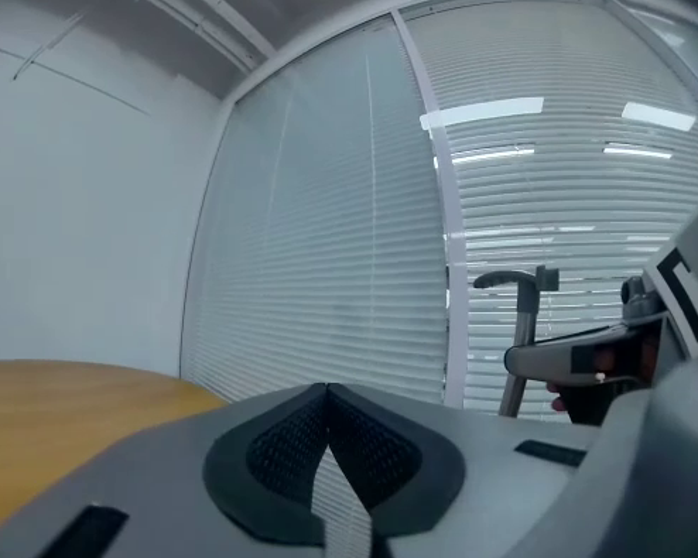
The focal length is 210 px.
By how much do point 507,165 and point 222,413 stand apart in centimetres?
50.2

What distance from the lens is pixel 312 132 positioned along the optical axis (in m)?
0.596

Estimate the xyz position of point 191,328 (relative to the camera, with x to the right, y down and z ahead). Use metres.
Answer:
(-0.658, 0.211, 0.748)

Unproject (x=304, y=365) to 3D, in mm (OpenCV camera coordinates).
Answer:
(-101, 201, 467)

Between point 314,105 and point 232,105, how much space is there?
2.784ft

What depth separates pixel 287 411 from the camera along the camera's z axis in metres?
0.076

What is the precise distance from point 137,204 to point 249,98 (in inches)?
33.06

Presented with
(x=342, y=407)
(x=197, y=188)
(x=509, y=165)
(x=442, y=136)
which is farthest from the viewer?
(x=197, y=188)

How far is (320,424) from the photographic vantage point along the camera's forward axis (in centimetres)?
9.3

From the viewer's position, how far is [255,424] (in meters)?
0.064

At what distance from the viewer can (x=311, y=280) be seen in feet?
1.635

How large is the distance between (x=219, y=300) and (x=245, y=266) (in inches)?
6.95

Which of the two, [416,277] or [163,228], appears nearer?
[416,277]

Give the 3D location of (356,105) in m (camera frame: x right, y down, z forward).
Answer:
(0.032, -0.513, 0.529)

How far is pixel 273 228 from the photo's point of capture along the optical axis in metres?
0.596

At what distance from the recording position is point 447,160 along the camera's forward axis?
38.2 centimetres

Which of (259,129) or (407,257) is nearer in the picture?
(407,257)

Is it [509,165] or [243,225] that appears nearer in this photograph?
[509,165]

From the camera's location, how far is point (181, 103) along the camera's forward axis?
2.848ft

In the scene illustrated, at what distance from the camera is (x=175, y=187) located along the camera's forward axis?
85.3 cm

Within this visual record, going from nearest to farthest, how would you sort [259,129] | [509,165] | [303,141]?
[509,165], [303,141], [259,129]

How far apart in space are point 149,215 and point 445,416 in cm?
123.5

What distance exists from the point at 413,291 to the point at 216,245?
74.4 centimetres
